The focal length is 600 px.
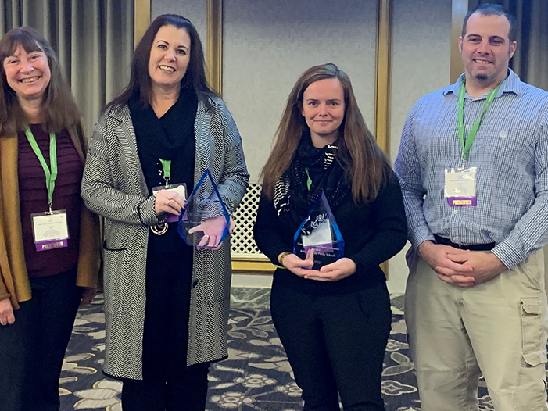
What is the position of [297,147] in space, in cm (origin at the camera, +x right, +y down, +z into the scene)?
(7, -18, 189)

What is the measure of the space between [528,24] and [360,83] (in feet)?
4.17

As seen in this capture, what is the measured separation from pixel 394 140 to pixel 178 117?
2.78 metres

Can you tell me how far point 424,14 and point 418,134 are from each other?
259 centimetres

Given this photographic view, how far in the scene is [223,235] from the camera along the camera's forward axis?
1.89 m

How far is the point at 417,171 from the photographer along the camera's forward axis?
6.94ft

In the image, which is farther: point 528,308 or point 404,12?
point 404,12

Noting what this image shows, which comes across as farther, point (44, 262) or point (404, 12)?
point (404, 12)

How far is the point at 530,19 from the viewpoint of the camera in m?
4.31

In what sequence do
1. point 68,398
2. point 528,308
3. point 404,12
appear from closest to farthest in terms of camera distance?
point 528,308, point 68,398, point 404,12

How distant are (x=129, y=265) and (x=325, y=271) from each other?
62 cm

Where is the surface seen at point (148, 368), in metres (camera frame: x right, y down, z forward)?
(-0.41, 0.53, 1.93)

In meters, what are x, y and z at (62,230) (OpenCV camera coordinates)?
(-0.66, 0.08, 1.89)

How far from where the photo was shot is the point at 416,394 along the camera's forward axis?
289 centimetres

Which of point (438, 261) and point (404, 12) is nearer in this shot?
point (438, 261)

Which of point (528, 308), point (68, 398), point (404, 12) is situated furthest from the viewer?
point (404, 12)

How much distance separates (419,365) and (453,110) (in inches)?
34.0

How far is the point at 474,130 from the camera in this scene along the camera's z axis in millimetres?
1900

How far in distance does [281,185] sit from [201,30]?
293 centimetres

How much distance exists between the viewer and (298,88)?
187 cm

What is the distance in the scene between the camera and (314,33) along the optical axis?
14.4 ft

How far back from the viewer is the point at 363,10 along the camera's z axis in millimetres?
4347

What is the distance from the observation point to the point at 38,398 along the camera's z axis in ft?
6.43
